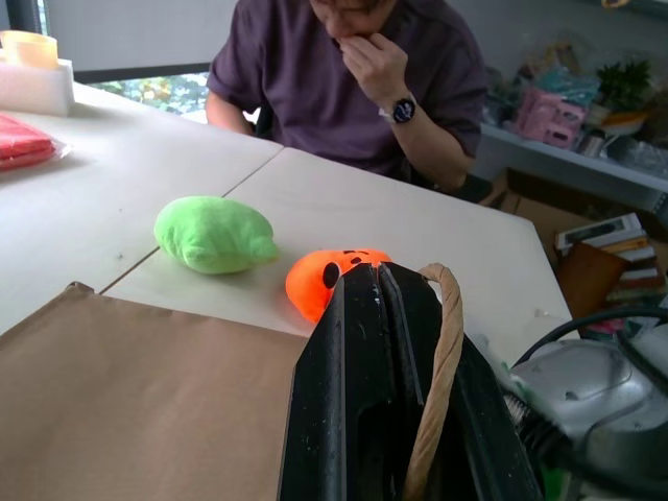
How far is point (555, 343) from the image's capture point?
22.5 cm

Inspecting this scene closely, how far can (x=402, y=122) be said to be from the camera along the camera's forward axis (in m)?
0.721

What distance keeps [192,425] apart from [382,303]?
0.190 metres

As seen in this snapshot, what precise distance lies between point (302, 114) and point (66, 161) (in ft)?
1.726

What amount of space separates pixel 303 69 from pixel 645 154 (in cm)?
126.7

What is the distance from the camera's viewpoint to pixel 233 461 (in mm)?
210

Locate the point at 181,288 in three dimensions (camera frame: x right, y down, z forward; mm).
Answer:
(-118, 28, 320)

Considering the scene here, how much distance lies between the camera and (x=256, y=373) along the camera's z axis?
0.860 feet

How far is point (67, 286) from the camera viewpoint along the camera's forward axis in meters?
0.293

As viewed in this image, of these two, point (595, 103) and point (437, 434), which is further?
point (595, 103)

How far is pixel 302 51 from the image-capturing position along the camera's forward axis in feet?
2.612

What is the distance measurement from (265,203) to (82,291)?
236 millimetres

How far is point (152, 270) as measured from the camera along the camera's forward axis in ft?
1.079

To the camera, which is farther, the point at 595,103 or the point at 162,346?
the point at 595,103

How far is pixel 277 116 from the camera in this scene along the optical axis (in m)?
0.923

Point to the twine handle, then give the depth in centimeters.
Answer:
[438,365], 6.0 centimeters

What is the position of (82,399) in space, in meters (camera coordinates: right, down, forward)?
(-0.135, 0.079, 0.219)

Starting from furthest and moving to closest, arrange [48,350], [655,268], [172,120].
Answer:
[655,268]
[172,120]
[48,350]
